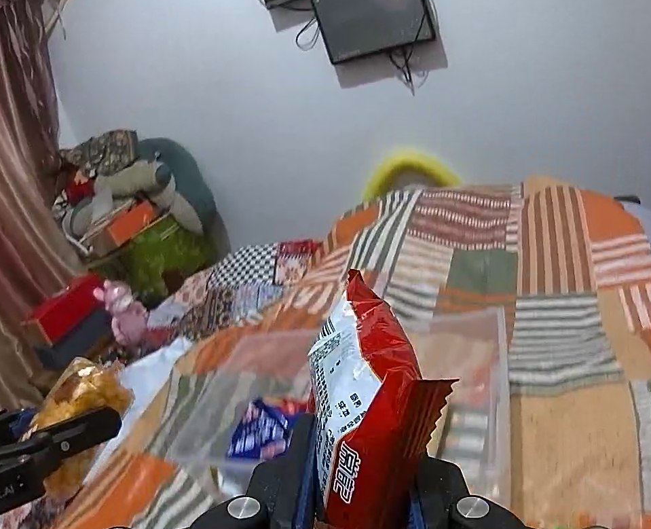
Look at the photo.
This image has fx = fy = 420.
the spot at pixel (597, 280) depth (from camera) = 0.526 meters.
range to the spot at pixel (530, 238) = 0.649 meters.
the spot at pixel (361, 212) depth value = 0.906 meters.
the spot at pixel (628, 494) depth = 0.194 meters.
